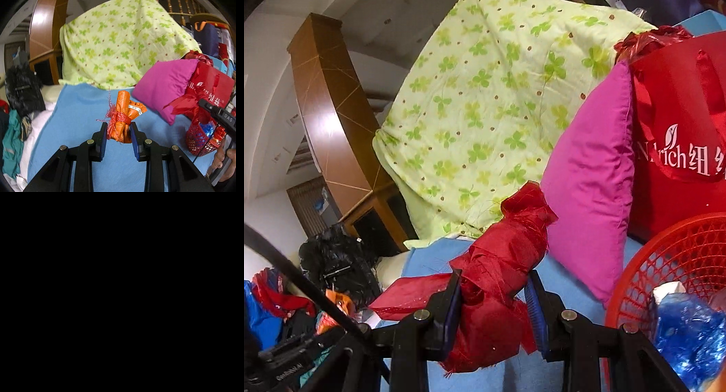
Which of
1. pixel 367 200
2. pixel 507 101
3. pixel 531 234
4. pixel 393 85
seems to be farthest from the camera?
pixel 393 85

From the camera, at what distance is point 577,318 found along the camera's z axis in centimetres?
6.7

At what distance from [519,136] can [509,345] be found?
979 mm

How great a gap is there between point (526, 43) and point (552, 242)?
69.6 centimetres

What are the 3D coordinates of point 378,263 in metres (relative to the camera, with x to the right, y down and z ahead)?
(-0.605, 0.364, 1.032)

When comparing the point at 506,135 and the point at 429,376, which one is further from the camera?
the point at 506,135

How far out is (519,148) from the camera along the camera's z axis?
3.248ft

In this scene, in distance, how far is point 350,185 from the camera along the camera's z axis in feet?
3.610

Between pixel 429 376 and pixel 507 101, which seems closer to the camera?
pixel 429 376

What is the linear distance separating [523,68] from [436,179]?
693 millimetres

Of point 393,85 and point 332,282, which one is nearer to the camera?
point 332,282

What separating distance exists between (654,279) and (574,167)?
0.229 metres

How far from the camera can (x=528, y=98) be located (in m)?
0.770

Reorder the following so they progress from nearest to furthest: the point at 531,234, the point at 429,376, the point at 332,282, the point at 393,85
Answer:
the point at 531,234
the point at 429,376
the point at 332,282
the point at 393,85

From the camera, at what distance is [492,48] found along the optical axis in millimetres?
923

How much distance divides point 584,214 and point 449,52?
1.140 metres

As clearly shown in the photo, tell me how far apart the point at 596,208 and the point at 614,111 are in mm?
155

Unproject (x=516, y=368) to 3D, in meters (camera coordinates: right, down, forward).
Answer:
(0.047, 0.260, 0.240)

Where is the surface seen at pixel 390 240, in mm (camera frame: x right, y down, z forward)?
(-560, 253, 1142)

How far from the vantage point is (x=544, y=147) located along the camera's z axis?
35.86 inches

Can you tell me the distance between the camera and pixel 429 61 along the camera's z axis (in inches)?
40.65

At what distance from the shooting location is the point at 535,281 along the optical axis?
9.9 cm

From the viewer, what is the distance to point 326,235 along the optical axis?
0.988 m
